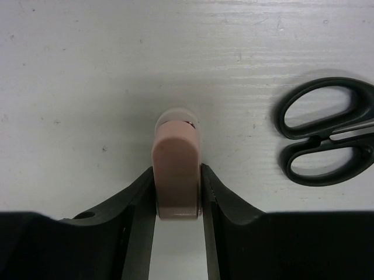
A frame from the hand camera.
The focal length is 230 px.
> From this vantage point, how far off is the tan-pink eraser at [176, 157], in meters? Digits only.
0.111
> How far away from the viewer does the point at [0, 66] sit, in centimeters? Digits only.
14.0
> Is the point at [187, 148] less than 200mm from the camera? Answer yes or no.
Yes
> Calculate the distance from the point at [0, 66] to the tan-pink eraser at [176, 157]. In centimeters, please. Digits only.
12.5
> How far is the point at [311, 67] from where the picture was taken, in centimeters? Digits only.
12.3
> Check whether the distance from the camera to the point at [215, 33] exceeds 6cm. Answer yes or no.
Yes
